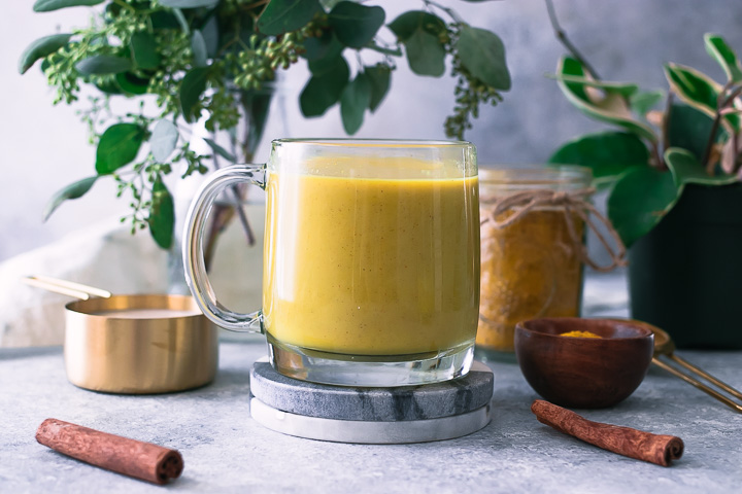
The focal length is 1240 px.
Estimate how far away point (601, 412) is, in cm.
56.4
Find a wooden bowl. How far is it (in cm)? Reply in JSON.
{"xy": [584, 359], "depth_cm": 55.0}
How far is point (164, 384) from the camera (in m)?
0.576
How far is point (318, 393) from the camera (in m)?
0.510
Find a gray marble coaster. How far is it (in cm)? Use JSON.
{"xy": [372, 398], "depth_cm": 50.7}
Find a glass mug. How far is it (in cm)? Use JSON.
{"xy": [359, 258], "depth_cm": 50.4}
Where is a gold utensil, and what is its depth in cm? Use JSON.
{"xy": [134, 340], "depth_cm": 56.5}
